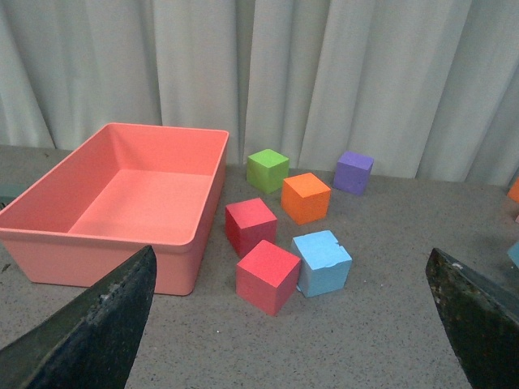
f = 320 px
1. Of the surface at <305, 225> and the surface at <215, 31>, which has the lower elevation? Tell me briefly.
The surface at <305, 225> is lower.
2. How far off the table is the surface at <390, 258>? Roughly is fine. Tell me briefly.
It's 0 mm up.
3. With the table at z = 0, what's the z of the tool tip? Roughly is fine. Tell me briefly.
The tips are 275 mm up.
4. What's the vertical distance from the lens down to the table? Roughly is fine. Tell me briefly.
It's 346 mm up.
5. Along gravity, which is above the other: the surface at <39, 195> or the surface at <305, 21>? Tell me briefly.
The surface at <305, 21> is higher.
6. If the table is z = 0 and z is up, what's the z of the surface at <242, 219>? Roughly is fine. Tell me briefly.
Its height is 58 mm.
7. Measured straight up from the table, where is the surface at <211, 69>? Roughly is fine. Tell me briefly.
It's 203 mm up.
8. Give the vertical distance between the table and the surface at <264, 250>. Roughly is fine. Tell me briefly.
It's 59 mm up.
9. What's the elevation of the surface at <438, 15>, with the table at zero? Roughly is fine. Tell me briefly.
Its height is 321 mm.
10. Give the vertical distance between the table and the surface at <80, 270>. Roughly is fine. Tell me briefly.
Its height is 39 mm.
